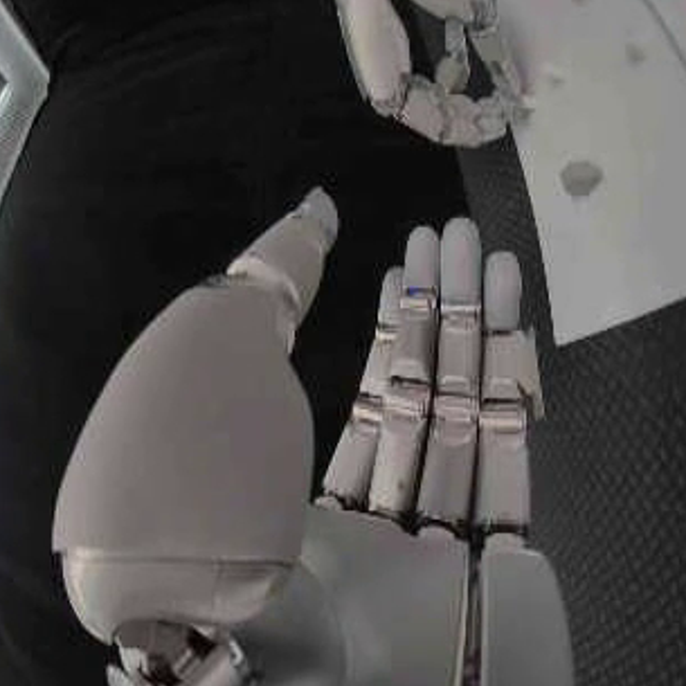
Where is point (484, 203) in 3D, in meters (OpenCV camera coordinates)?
(0.167, -0.127, 0.322)

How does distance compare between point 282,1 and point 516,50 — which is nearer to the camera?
point 516,50

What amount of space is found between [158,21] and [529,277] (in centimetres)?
166.7

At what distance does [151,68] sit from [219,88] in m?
0.401

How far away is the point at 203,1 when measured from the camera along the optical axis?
93.6 centimetres

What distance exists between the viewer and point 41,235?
2.290 ft

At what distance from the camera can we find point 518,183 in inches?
9.75

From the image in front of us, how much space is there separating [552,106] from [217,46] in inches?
47.29

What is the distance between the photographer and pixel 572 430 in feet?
0.628

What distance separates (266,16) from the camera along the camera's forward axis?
0.894 m

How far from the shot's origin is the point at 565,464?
0.644 feet

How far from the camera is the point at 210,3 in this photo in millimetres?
928

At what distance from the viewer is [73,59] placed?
2.842 ft

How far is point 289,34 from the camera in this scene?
866 millimetres

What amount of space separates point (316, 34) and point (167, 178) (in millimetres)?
657

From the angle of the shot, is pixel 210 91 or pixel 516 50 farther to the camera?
pixel 210 91

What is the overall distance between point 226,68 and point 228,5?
0.405 metres

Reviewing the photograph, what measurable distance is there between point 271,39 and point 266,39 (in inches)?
0.72

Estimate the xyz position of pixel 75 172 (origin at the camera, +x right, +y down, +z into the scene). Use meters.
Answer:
(-0.968, -0.504, 0.762)

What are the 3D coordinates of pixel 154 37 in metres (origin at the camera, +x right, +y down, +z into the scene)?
(-0.803, -1.092, 0.899)

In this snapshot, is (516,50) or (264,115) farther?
(264,115)
